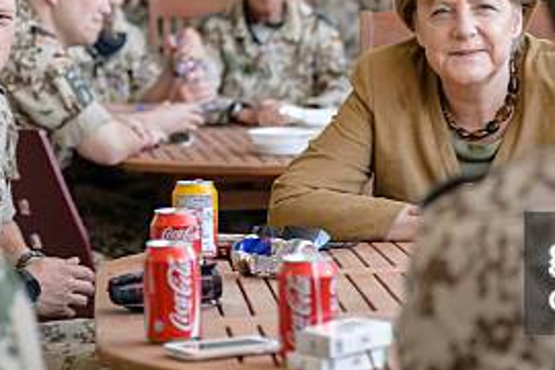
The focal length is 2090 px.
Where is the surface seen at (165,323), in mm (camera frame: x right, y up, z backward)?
(-144, -179, -2709)

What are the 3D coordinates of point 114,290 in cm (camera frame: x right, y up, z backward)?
(-23, -15, -298)

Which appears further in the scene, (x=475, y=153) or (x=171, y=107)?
(x=171, y=107)

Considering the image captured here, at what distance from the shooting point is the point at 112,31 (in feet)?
21.3

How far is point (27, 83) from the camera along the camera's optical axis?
4977 millimetres

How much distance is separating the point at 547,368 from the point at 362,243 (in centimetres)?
183

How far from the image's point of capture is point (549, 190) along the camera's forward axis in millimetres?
1784

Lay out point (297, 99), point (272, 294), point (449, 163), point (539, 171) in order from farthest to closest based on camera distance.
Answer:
point (297, 99)
point (449, 163)
point (272, 294)
point (539, 171)

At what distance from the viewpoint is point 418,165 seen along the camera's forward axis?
368cm

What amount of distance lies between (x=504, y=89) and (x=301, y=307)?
121 cm

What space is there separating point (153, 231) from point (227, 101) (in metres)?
2.85

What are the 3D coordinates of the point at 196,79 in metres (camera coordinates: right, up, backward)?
(-0.23, 0.31, -6.04)

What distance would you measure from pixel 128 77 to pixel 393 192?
3003 millimetres

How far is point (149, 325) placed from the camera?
8.94 ft

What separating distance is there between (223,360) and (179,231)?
1.90ft

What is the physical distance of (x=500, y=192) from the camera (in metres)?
1.81

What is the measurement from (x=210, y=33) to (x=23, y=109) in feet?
5.36

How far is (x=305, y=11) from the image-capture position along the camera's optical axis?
6.50 m

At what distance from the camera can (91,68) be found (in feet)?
20.3

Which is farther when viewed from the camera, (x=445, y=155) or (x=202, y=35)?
(x=202, y=35)

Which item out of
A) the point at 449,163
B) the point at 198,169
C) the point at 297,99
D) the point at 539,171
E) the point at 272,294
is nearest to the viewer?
the point at 539,171

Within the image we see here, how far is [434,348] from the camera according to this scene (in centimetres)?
182
